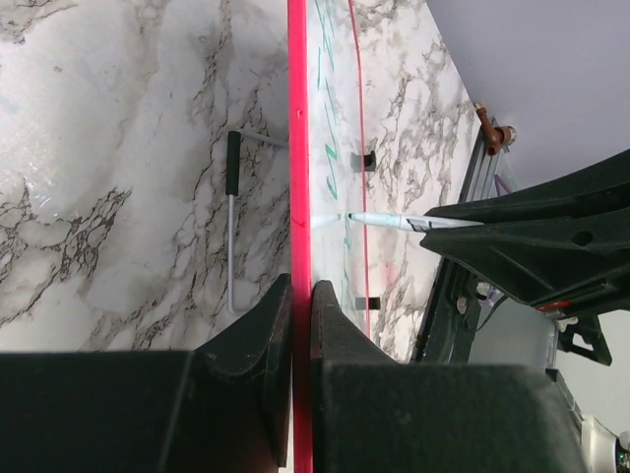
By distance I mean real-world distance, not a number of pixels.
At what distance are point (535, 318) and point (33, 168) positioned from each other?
0.955m

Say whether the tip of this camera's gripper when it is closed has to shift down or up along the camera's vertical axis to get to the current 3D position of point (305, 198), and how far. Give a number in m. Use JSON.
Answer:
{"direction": "up", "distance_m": 0.033}

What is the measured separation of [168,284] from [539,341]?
896 mm

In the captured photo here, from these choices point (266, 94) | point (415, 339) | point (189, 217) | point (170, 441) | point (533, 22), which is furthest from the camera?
point (533, 22)

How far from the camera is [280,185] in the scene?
354mm

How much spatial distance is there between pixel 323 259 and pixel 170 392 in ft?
0.387

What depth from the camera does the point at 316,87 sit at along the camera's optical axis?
0.152 metres

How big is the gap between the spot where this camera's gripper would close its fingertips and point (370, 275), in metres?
0.300

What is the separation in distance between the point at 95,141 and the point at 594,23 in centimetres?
69.7

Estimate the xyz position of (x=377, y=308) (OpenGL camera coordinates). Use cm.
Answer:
(6.6, -7.4, -42.3)

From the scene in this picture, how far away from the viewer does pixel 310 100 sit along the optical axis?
13.8 cm

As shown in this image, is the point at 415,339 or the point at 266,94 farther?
the point at 415,339

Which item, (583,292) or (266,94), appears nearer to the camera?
(583,292)

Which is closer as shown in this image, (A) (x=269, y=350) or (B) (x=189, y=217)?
(A) (x=269, y=350)

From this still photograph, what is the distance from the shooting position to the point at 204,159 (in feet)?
0.980

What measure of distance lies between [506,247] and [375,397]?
0.685ft

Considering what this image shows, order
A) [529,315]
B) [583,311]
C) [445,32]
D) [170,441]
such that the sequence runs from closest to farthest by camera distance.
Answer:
[170,441], [583,311], [445,32], [529,315]

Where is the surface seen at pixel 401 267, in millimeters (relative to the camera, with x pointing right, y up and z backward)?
(106, -33, -489)

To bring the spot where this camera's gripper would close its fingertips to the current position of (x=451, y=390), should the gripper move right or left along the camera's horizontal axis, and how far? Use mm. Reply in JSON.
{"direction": "right", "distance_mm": 18}

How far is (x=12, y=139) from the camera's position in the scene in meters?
0.213

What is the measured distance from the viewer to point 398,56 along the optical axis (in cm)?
52.5

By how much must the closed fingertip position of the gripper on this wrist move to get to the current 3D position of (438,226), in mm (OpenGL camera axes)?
(77, 27, -75)

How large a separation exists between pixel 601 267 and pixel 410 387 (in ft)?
0.713

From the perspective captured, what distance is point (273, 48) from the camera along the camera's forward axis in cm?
35.9

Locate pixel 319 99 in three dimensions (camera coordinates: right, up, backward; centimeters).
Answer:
(0.1, 5.9, -15.9)

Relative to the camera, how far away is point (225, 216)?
31.0cm

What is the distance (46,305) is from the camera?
219 millimetres
